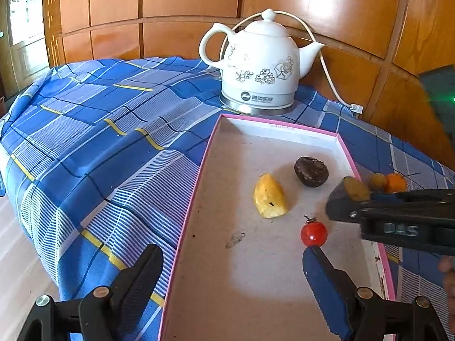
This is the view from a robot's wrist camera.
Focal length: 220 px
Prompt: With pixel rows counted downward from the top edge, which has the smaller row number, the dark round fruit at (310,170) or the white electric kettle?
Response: The white electric kettle.

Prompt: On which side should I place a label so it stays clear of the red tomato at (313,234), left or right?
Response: Left.

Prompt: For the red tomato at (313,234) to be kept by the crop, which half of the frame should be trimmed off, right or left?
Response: Left.

